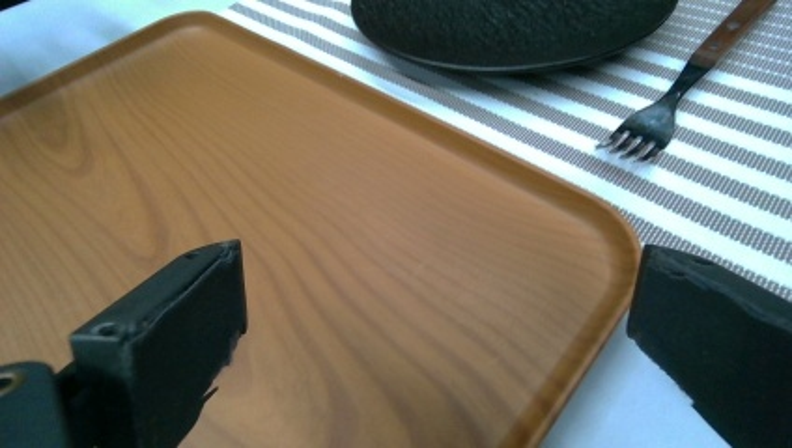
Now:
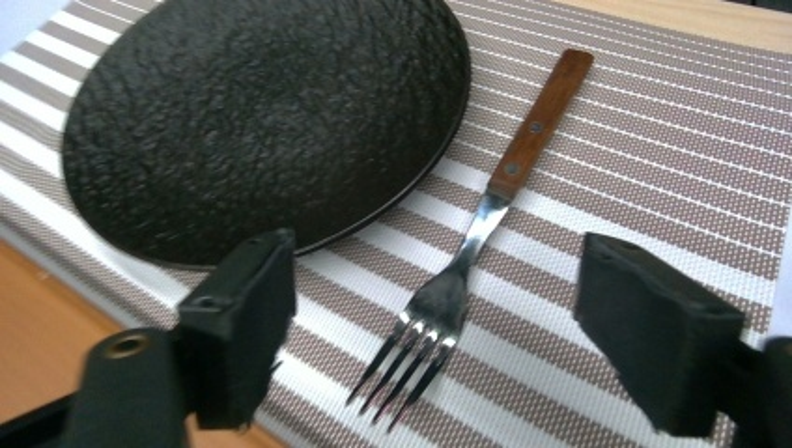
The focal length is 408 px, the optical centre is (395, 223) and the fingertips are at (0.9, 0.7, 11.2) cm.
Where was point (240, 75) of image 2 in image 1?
out of view
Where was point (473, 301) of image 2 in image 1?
[677, 128]
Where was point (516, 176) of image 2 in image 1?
[717, 49]
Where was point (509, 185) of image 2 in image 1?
[710, 56]
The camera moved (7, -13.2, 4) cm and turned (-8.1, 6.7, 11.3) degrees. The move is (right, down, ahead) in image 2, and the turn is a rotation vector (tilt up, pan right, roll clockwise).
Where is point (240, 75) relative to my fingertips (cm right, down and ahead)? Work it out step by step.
In image 1: out of view, so can't triangulate
Depth ~ 23.2 cm
Right of the camera = (x - centre x) * depth / focal length = (240 - 395) * 23.2 / 408 = -8.8 cm
Down from the camera = (y - centre y) * depth / focal length = (75 - 223) * 23.2 / 408 = -8.4 cm
From the fingertips = (right, down, depth) - fingertips = (-8.8, -8.4, 23.2) - (0.9, 0.7, 11.2) = (-9.7, -9.1, 12.0) cm
Is that point where the fingertips would close? no
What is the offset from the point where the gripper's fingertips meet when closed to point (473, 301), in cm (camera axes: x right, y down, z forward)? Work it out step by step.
In image 1: (677, 128)
Lens distortion: small
With the camera's turn undone = (677, 128) rotated by (8.1, -6.7, -11.3) degrees = (595, 25)
Parallax in y = 25 - 301 = -276 px
Pixels from centre = 25 - 223 = -198 px
Depth = (focal length * move down - pixels from centre * move ahead) / parallax = (408 * (-13.2) - (-198) * 4) / (-276) = (-5385.6 - (-792)) / (-276) = -4593.6 / (-276) = 16.6 cm
Right of the camera = (x - centre x) * depth / focal length = (473 - 395) * 16.6 / 408 = 3.2 cm
Down from the camera = (y - centre y) * depth / focal length = (301 - 223) * 16.6 / 408 = 3.2 cm
From the fingertips = (right, down, depth) - fingertips = (3.2, 3.2, 16.6) - (0.9, 0.7, 11.2) = (2.3, 2.5, 5.4) cm
Is that point where the fingertips would close? no
